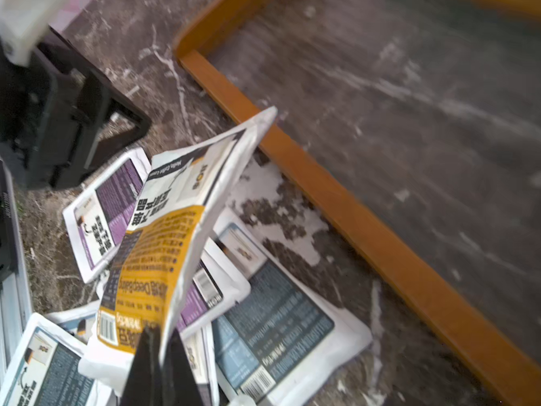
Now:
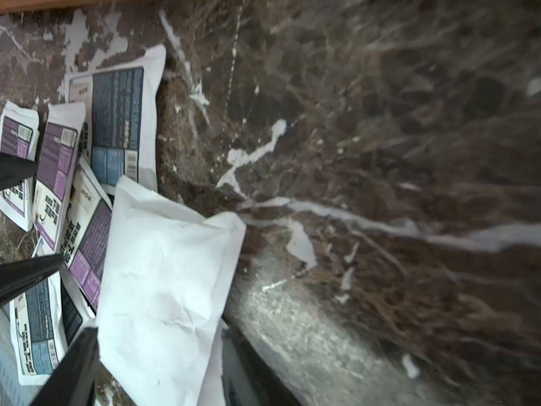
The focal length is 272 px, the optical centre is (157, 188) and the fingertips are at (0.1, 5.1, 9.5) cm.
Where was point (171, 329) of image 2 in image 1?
out of view
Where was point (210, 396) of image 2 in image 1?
out of view
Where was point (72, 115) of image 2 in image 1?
[222, 270]
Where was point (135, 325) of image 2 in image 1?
out of view
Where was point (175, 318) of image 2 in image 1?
out of view
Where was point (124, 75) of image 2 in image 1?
[308, 307]
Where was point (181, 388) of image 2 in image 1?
out of view
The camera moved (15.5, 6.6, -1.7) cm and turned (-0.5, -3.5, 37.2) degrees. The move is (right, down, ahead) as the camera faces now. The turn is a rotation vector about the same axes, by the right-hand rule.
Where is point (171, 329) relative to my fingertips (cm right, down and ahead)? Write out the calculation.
Same point in image 1: out of view, so can't triangulate
Depth by eye: about 15.1 cm
Right of the camera: about 0.8 cm
Down from the camera: about 7.3 cm
Offset = (right, down, depth) - fingertips = (0.8, 7.3, 15.1) - (0.1, 5.1, 9.5) = (0.7, 2.2, 5.6) cm
Would closing now pinch that exact spot? no
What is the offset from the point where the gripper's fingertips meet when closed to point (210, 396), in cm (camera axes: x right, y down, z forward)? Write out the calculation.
Same point in image 1: out of view, so can't triangulate
Depth by eye: about 14.8 cm
Right of the camera: about 2.9 cm
Down from the camera: about 10.6 cm
Offset = (right, down, depth) - fingertips = (2.9, 10.6, 14.8) - (0.1, 5.1, 9.5) = (2.8, 5.5, 5.3) cm
Would closing now pinch that exact spot? no
